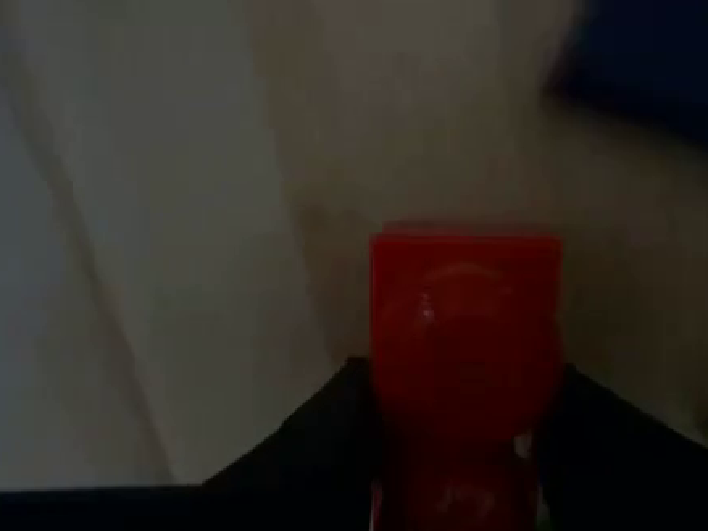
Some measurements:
What width must the gripper clear to close on the red block? Tell me briefly. 2.8cm, roughly.
Looking at this photo, what's the depth of the red block? Answer in a sentence. It's about 7.2cm away.
